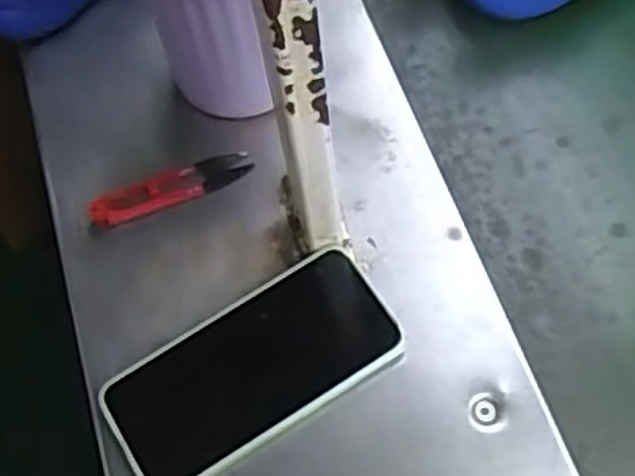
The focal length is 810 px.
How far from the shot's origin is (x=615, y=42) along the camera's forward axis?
566 millimetres

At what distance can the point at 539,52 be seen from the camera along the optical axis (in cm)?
58.0

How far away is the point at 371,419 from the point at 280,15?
23.3 centimetres

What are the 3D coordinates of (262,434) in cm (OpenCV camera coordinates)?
(-2.9, 10.5, 42.9)

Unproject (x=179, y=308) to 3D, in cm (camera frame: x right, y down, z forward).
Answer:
(-8.0, 4.2, 48.0)

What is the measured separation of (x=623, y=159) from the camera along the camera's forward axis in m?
0.521

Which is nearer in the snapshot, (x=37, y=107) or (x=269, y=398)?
(x=269, y=398)

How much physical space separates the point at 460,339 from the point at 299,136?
0.159 meters

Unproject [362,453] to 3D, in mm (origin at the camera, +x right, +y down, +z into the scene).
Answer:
(25, 118, 438)

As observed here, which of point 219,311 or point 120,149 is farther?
point 120,149

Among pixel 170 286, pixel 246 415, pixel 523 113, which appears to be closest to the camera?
pixel 246 415

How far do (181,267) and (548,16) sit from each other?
1.053 ft

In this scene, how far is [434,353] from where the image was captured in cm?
45.1

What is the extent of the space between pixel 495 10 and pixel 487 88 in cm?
6.2

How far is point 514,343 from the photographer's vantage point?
1.462ft

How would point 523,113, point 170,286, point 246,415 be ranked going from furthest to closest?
point 523,113 > point 170,286 > point 246,415

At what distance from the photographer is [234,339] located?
1.500 feet

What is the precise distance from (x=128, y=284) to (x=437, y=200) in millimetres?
195

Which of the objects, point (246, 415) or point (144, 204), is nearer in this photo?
point (246, 415)

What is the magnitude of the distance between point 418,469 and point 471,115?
0.247 metres

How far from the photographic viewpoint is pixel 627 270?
48.6 cm

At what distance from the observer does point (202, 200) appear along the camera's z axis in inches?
20.19

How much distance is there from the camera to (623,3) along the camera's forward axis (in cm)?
58.9
